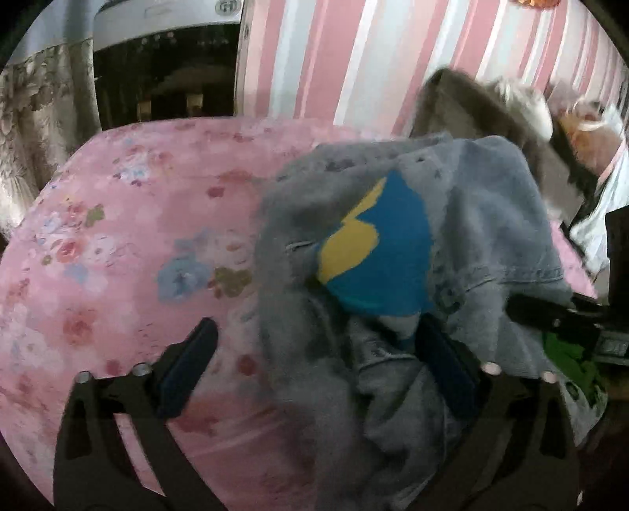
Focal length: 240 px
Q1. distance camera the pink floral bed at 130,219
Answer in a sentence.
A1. Looking through the camera, the pink floral bed at 130,219 is about 16.8 cm away.

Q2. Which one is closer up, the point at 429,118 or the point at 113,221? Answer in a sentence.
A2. When the point at 429,118 and the point at 113,221 are compared by distance to the camera, the closer is the point at 113,221.

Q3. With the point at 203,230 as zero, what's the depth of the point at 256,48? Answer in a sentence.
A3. The point at 256,48 is farther from the camera than the point at 203,230 by 36.5 cm.

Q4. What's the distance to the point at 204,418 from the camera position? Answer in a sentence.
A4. Along the camera's viewing axis, the point at 204,418 is 9.7 cm out.

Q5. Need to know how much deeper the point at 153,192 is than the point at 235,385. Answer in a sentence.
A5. The difference in camera distance, the point at 153,192 minus the point at 235,385, is 8.0 cm.

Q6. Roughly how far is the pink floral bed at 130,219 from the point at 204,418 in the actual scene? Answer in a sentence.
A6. The actual distance between the pink floral bed at 130,219 and the point at 204,418 is close to 17.1 cm.

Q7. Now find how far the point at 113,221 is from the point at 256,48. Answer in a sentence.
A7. The 3D distance between the point at 256,48 and the point at 113,221 comes to 71.7 cm.

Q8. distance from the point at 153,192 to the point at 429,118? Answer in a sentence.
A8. Taking depth into account, the point at 153,192 and the point at 429,118 are 91.4 cm apart.

